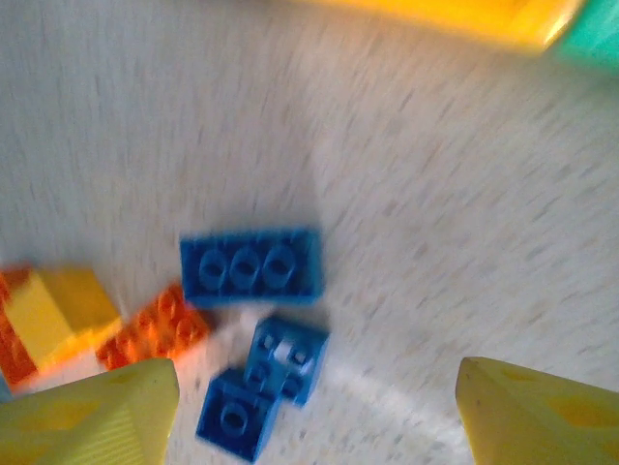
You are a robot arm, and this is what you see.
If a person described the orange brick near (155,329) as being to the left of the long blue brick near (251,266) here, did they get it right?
Yes.
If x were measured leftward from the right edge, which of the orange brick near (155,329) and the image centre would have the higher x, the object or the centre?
The object.
